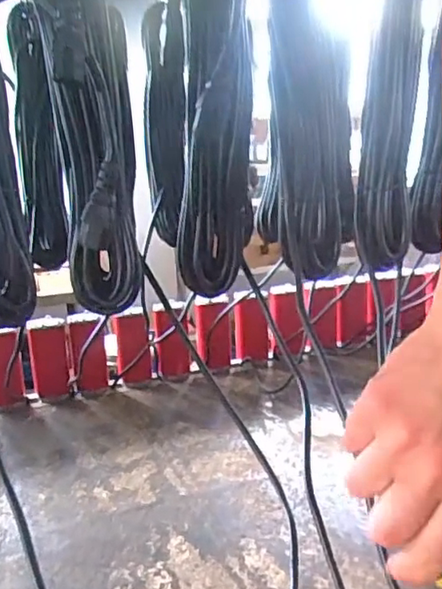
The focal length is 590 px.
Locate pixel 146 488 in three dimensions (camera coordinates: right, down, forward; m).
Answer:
(-0.111, 0.293, 0.859)

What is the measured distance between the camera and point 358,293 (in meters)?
1.500

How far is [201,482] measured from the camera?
878 millimetres

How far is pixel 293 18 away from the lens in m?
0.623

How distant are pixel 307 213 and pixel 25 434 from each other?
0.730 metres

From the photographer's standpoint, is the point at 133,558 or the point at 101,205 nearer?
the point at 101,205

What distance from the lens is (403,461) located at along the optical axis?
31.4cm

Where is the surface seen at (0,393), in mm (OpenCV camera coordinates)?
(-471, 211, 1209)

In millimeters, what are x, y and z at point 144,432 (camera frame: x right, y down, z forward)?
(-143, 259, 1075)

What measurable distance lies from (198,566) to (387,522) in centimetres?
42.0

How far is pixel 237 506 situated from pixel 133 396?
0.502m

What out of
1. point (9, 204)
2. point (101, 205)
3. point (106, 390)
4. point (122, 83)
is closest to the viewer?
point (101, 205)

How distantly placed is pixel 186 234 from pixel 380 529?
1.166ft

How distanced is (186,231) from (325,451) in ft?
1.765

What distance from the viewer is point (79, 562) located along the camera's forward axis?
66.9cm

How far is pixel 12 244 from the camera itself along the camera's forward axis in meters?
0.527

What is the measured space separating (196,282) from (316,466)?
0.463 m

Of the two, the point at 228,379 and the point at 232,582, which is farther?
the point at 228,379

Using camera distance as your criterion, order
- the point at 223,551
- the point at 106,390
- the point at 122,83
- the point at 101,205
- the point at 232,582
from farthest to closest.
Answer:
1. the point at 106,390
2. the point at 122,83
3. the point at 223,551
4. the point at 232,582
5. the point at 101,205

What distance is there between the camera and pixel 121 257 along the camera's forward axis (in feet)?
1.791

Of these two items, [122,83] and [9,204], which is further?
[122,83]

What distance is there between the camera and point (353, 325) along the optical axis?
5.100 feet

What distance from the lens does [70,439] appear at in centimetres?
103.6
